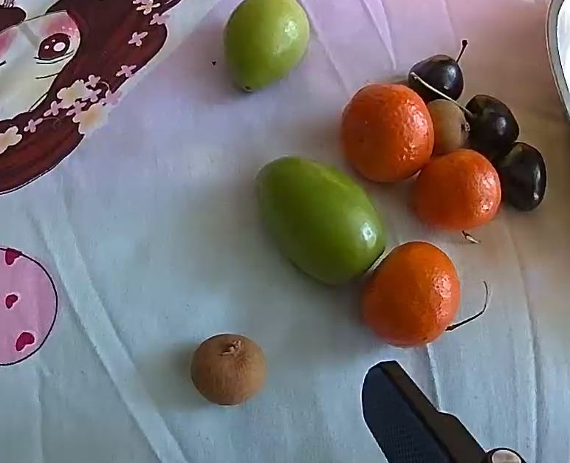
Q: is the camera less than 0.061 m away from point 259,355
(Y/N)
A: N.
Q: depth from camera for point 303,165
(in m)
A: 0.168 m.
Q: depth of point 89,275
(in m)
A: 0.170 m.
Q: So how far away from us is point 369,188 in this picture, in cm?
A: 19.1 cm.
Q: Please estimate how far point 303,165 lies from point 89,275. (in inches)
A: 3.8 in.
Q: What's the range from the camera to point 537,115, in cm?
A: 21.2 cm.
